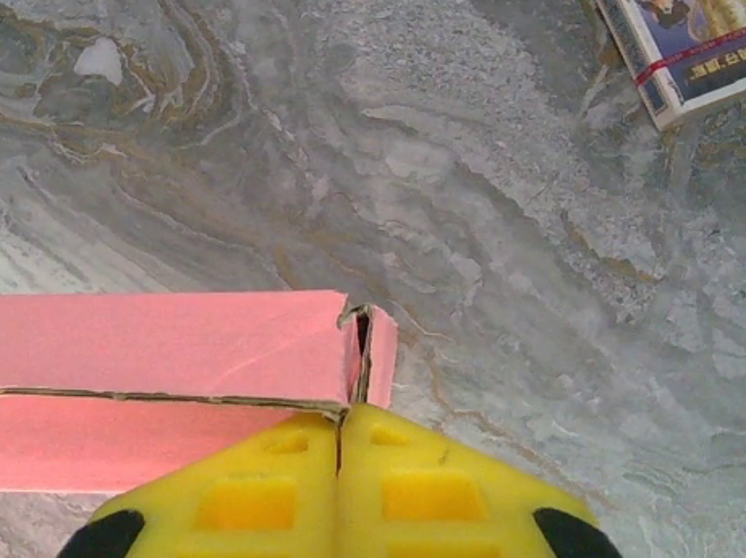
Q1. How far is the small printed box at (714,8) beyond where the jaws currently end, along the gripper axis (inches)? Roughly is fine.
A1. 6 inches in the pointing direction.

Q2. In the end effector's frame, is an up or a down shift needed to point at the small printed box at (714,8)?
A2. It's up in the gripper's frame.

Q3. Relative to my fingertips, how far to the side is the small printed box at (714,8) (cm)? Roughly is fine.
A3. That's 13 centimetres to the right.

